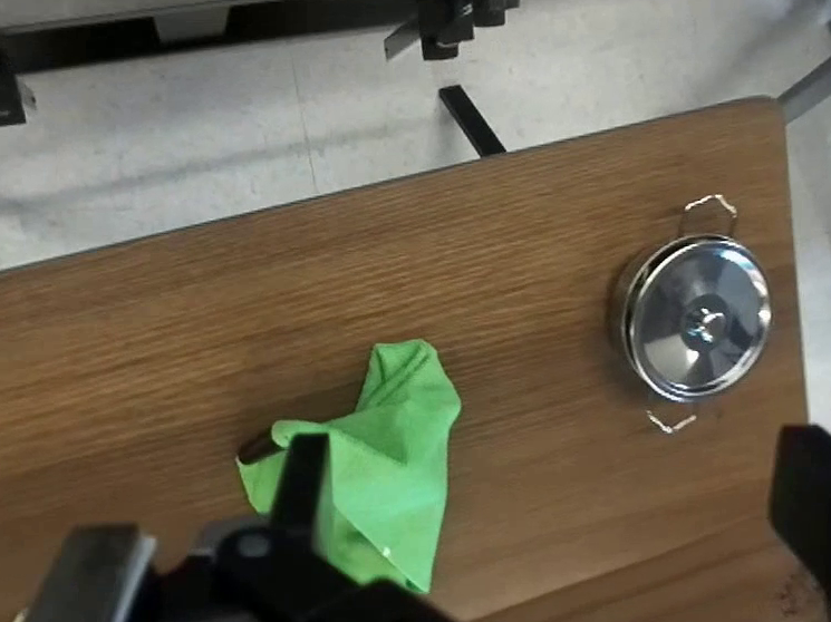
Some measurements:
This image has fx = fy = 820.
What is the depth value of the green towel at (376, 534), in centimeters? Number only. 46.0
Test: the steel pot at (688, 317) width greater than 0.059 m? yes
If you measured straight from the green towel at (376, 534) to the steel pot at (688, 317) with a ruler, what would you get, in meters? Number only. 0.220
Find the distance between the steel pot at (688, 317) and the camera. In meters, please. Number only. 0.477
